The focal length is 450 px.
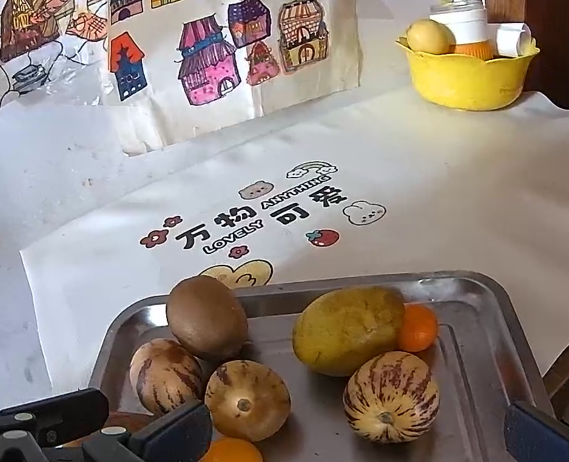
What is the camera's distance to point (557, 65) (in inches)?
27.60

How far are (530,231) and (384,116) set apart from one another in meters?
0.316

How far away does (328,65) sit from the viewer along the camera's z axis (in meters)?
0.640

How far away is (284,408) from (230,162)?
395 mm

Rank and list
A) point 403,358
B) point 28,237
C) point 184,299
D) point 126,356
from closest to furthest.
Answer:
1. point 403,358
2. point 184,299
3. point 126,356
4. point 28,237

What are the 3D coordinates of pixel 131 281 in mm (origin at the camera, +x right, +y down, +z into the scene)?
(-149, 45, 421)

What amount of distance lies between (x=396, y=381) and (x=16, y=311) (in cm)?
54.4

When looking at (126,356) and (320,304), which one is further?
(126,356)

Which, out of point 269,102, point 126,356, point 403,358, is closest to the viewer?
point 403,358

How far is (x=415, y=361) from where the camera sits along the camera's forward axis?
23.1 centimetres

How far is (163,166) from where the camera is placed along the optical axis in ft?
1.923

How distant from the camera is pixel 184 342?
0.963 ft

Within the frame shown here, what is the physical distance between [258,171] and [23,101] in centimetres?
30.7

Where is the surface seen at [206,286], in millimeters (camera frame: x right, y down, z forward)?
(-54, 37, 310)

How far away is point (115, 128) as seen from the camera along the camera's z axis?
1.731 ft

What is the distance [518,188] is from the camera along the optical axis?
43.9 centimetres

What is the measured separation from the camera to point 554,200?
0.412 meters

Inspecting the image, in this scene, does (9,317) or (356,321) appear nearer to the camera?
(356,321)

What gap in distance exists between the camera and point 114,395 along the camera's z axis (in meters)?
0.303

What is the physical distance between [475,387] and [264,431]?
0.442 ft

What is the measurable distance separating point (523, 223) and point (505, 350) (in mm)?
174

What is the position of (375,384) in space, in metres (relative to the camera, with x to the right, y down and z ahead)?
(0.046, 0.079, 0.223)

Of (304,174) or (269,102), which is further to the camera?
(269,102)
